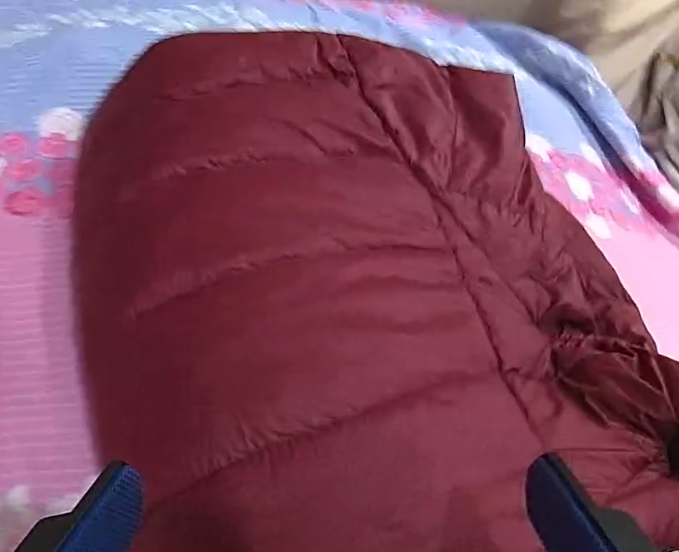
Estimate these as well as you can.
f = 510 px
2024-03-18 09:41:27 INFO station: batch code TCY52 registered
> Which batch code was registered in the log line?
TCY52
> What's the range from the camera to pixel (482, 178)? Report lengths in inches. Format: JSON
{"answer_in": 9.4}
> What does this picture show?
A dark red quilted garment lies on a pink and blue patterned cover, with two blue-and-black gripper fingers at the bottom edge.
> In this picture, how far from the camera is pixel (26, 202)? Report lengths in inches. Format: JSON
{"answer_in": 11.3}
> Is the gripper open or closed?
Open
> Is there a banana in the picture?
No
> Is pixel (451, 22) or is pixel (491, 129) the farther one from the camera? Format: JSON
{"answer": "pixel (451, 22)"}
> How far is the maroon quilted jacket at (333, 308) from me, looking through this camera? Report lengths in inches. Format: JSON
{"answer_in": 6.6}
